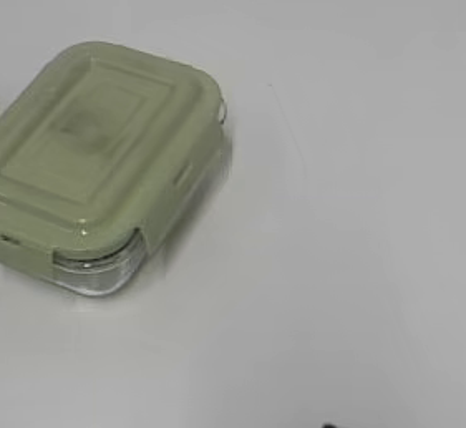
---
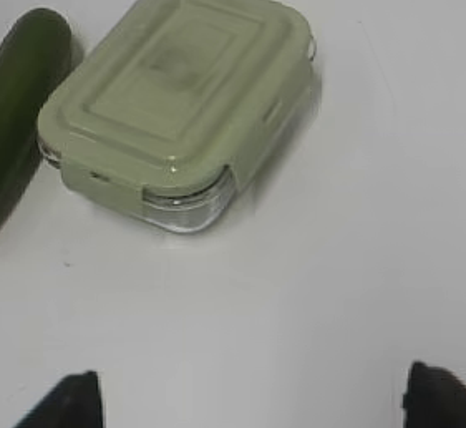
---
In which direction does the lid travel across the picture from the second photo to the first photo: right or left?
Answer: left
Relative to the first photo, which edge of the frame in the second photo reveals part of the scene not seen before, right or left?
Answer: left
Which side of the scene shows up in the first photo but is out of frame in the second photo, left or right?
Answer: right
